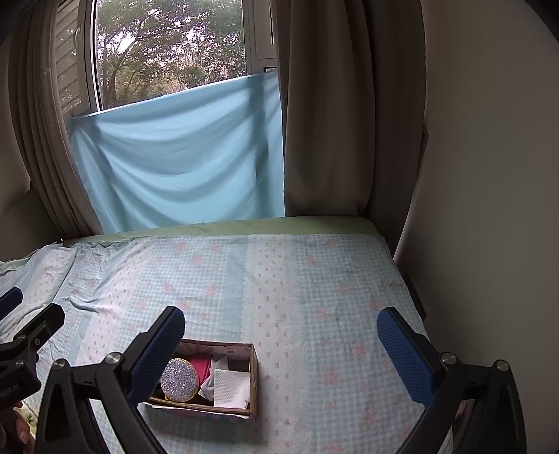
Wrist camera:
1. Which is closer: pixel (335, 345), pixel (109, 235)?
pixel (335, 345)
2. Which is closer: pixel (453, 152), pixel (188, 174)?
pixel (453, 152)
3. Which is closer: pixel (359, 79), pixel (410, 288)?
pixel (359, 79)
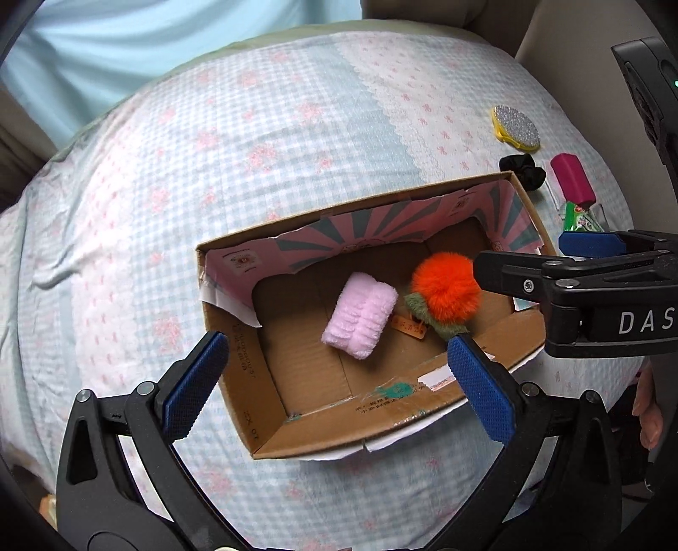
4. Which is closer: pixel (372, 171), pixel (151, 393)?
pixel (151, 393)
5. Which is closer: pixel (308, 380), pixel (416, 252)?
pixel (308, 380)
6. Which is closer: pixel (192, 207), pixel (480, 179)?
pixel (480, 179)
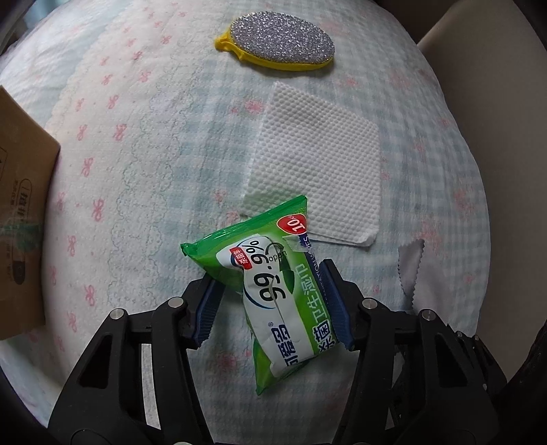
7. Which is closer: pixel (346, 374), pixel (184, 327)?
pixel (184, 327)
8. Which is closer: pixel (361, 155), pixel (373, 48)?
pixel (361, 155)
9. Which is closer: pixel (278, 244), pixel (205, 141)?
pixel (278, 244)
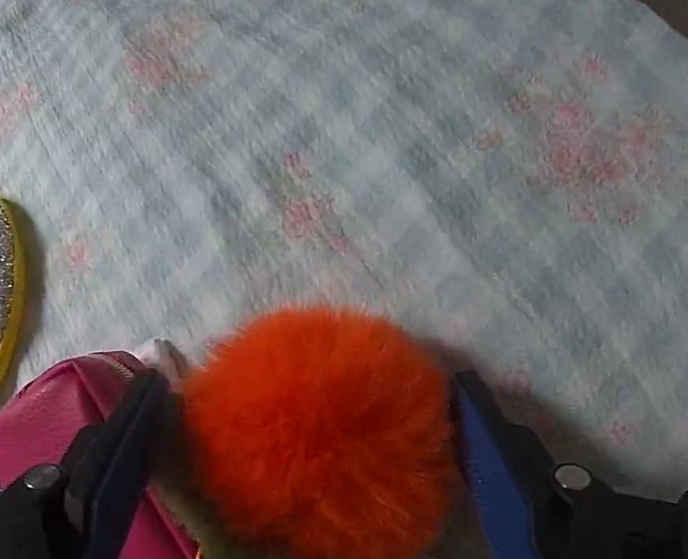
10. Which is closer: pixel (168, 413), pixel (274, 159)?
pixel (168, 413)
11. Which is closer: pixel (150, 491), pixel (504, 284)?
pixel (150, 491)
12. Which is closer: pixel (380, 428), pixel (103, 236)?
pixel (380, 428)
